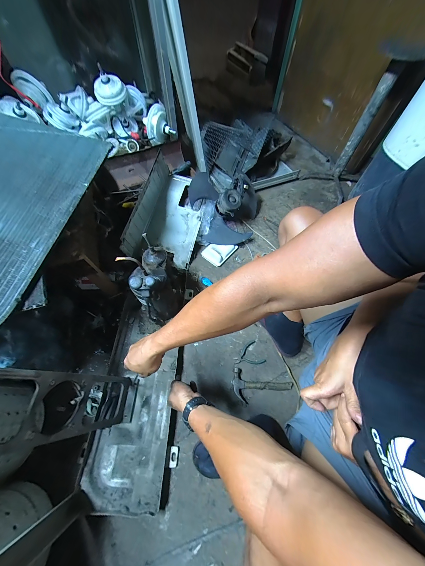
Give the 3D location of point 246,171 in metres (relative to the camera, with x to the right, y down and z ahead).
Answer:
(0.205, -0.677, 1.172)

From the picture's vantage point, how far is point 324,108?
4.291 ft

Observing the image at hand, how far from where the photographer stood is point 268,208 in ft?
3.74

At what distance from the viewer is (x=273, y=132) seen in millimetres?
1229

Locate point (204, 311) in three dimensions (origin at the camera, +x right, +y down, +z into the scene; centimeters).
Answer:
(-1.3, 4.5, 29.9)

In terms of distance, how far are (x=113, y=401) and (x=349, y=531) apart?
67.9 cm

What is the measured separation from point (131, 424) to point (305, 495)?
1.954 feet

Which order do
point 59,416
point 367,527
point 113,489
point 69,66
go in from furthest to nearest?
1. point 69,66
2. point 59,416
3. point 113,489
4. point 367,527

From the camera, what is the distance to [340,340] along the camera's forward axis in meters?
0.35

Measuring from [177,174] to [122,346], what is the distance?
0.88 meters

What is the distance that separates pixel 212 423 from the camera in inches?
14.66

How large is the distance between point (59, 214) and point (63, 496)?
76.9cm

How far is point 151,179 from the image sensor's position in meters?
0.86

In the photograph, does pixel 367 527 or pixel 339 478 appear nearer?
pixel 367 527

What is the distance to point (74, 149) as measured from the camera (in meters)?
0.54

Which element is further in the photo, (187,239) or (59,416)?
(187,239)

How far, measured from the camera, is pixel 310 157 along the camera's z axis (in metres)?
1.43

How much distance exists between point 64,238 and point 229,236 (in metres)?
0.70

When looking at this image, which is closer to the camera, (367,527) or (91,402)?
(367,527)

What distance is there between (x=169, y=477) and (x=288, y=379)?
0.48 meters

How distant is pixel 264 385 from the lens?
688mm

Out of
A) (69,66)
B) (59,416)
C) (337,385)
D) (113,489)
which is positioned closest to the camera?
(337,385)

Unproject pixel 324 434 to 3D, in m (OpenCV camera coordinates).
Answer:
(0.228, 0.309, 0.394)
